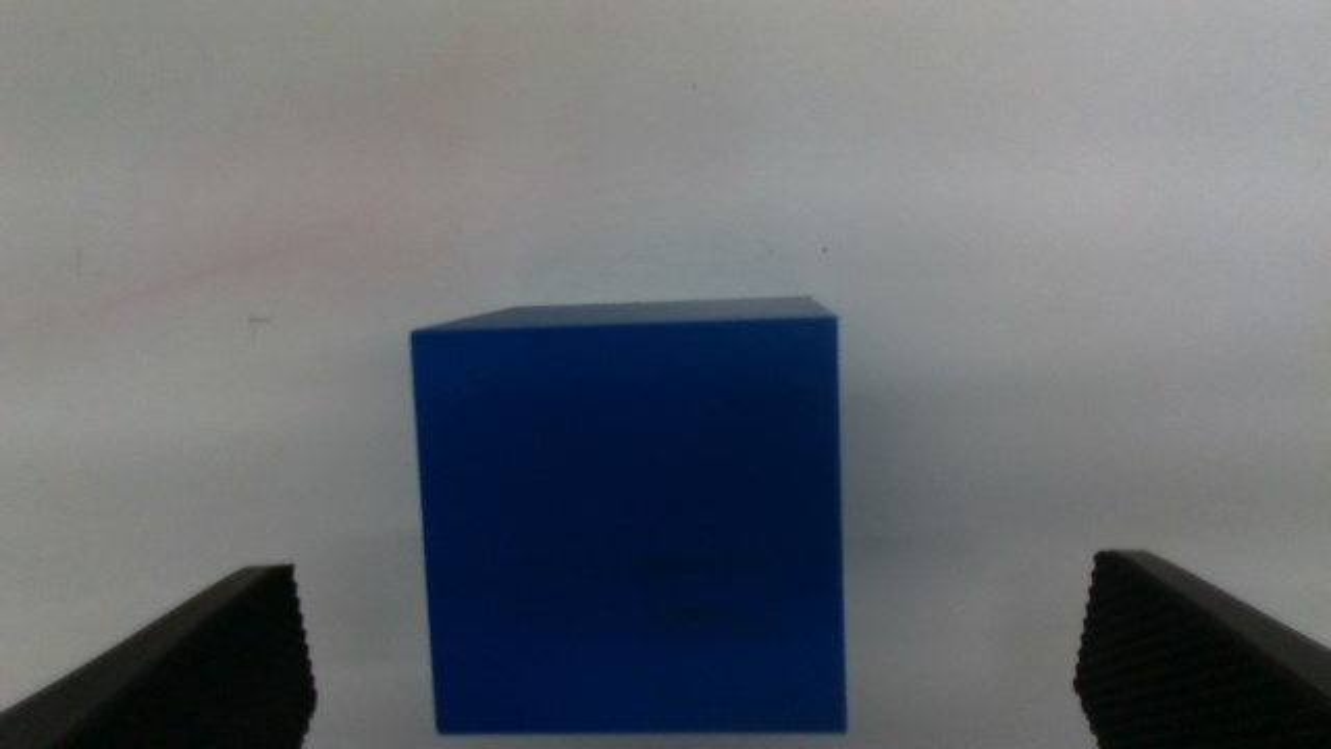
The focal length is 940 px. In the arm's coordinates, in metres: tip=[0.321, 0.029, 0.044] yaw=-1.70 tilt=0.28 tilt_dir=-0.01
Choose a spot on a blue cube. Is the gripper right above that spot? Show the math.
Blue cube: pixel (629, 517)
Spot straight below the gripper: (709, 633)
Offset right in the picture ≈ -0.009 m
Offset up in the picture ≈ 0.017 m
Picture right, in the arm's axes = (cos(yaw), sin(yaw)) = (cos(-1.70), sin(-1.70)) = (-0.129, -0.992)
Picture up, in the arm's axes = (-sin(yaw), cos(yaw)) = (0.992, -0.129)
Move = offset right × picture right + offset up × picture up = -0.009 × (-0.129, -0.992) + 0.017 × (0.992, -0.129) = (0.018, 0.007) m
Goal = tip + move = (0.321, 0.029) + (0.018, 0.007) = (0.339, 0.036) m
Distance to move = √(0.018² + 0.007²) = 0.019 m
Lined up (within 0.02 m)? 0.019 < 0.02, so yes
